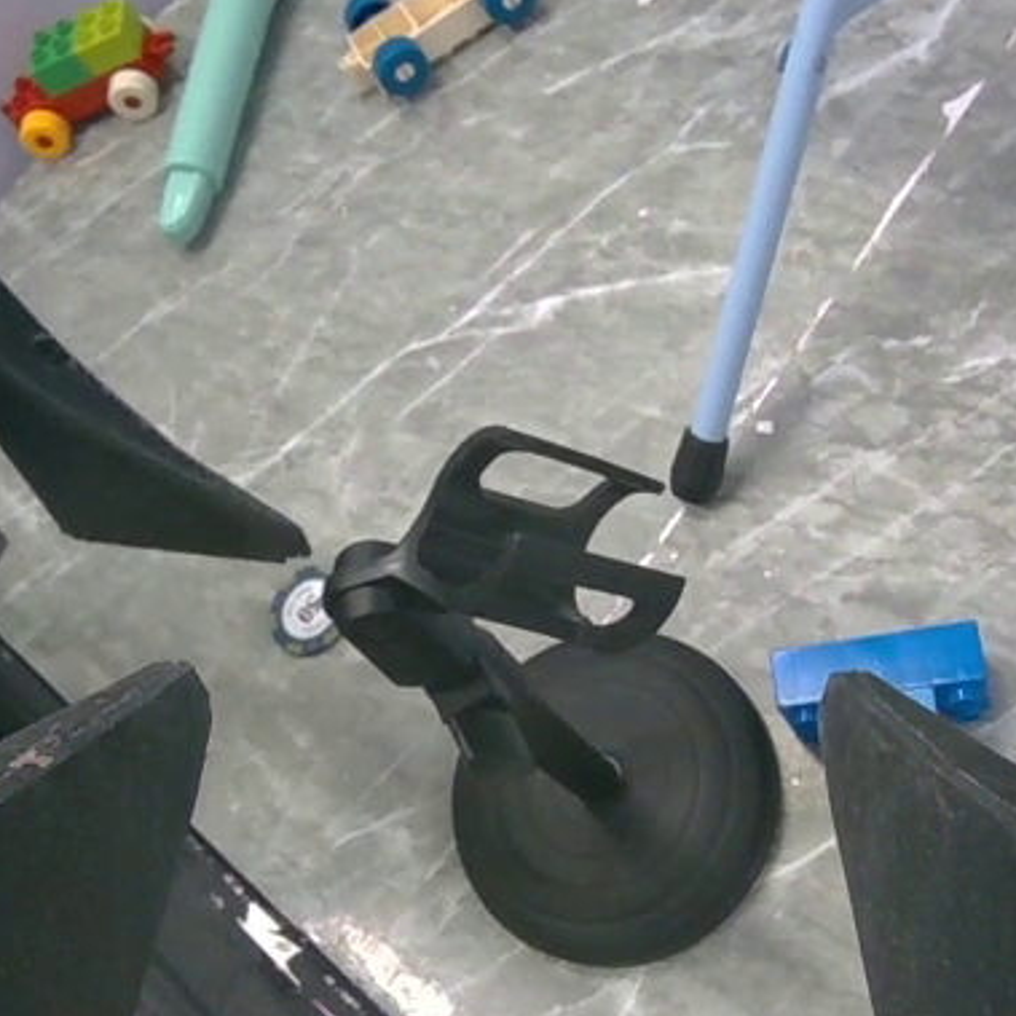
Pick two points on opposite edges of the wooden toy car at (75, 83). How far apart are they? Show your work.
Physical size ~ 11.2 cm
Opposite edges: (8, 117), (171, 35)
Size in the image = sqrt((171 - 8)**2 + (117 - 35)**2) = 182 px
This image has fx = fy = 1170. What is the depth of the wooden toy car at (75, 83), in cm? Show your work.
Distance from the camera = focal length * physical size / size in the image = 1170 * 11.2 / 182 = 72.0 cm
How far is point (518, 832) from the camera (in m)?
0.400
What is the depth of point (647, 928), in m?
0.374
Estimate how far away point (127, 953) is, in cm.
12.3
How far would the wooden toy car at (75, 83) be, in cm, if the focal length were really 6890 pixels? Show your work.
Distance from the camera = focal length * physical size / size in the image = 6890 * 11.2 / 182 = 424.0 cm
